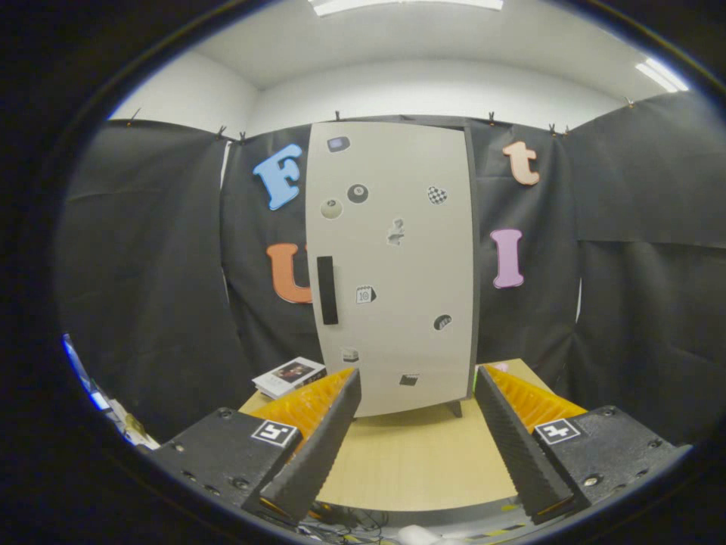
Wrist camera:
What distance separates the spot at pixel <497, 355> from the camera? roughly 1052 mm
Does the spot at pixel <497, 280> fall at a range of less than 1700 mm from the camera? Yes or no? yes
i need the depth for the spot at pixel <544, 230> roughly 933 mm
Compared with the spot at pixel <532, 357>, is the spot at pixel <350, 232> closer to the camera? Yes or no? yes
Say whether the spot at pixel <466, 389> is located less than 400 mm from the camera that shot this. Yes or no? no
